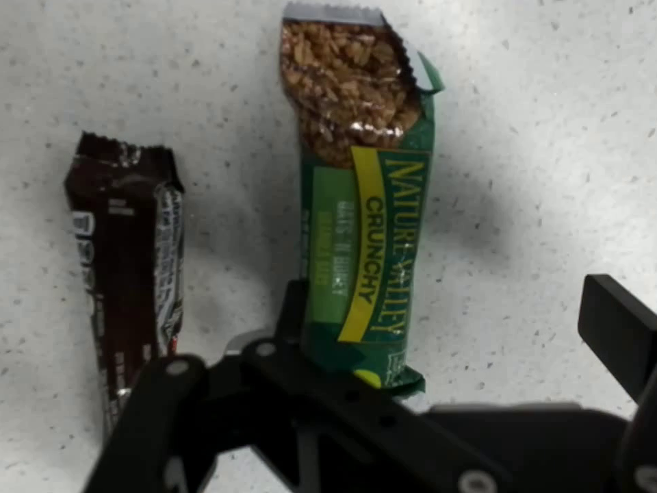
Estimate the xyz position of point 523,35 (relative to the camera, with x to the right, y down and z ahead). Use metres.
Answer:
(0.063, -0.069, 0.159)

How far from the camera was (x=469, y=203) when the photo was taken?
178 mm

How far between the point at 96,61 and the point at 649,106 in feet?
0.61

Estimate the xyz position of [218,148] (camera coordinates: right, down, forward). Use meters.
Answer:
(-0.037, -0.033, 0.171)

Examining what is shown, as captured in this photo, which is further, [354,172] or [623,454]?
[354,172]

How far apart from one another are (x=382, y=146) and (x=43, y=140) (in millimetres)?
112

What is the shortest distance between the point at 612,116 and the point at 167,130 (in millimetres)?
152

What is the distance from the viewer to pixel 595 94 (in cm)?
16.6

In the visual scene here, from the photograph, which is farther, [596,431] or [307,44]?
[307,44]

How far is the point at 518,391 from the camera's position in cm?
20.7

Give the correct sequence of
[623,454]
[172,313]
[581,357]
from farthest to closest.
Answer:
[581,357], [172,313], [623,454]

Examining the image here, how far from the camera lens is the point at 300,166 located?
0.512 feet

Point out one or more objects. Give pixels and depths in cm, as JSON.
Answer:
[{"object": "green granola bar", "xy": [365, 240], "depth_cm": 15.7}, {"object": "dark bar", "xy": [126, 274], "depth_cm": 15.4}]

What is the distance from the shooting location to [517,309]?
193 millimetres

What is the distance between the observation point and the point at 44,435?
210mm

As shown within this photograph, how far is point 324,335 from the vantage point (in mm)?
169

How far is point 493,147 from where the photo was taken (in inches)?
6.76

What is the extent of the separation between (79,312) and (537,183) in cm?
17.5
